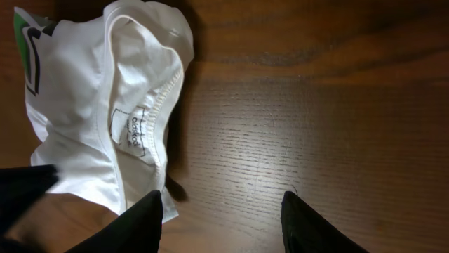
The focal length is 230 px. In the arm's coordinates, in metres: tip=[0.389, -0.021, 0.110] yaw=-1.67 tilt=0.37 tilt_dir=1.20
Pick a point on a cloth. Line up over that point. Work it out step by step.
Cloth: at (106, 63)
Where the gripper would land: (271, 123)
Gap right in the image ≈ -0.142 m
Gap up in the image ≈ 0.050 m
Image right, in the arm's axes = (cos(yaw), sin(yaw)) = (cos(-1.67), sin(-1.67)) = (-0.099, -0.995)
Image up, in the arm's axes = (-sin(yaw), cos(yaw)) = (0.995, -0.099)
Move = gap right * image right + gap up * image up = -0.142 * (-0.099, -0.995) + 0.050 * (0.995, -0.099) = (0.064, 0.136) m
Target = tip + move = (0.389, -0.021) + (0.064, 0.136) = (0.453, 0.115) m
Length of the move = sqrt(0.064^2 + 0.136^2) = 0.150 m
Lined up to begin with (within 0.02 m)? 0.150 >= 0.02, so no
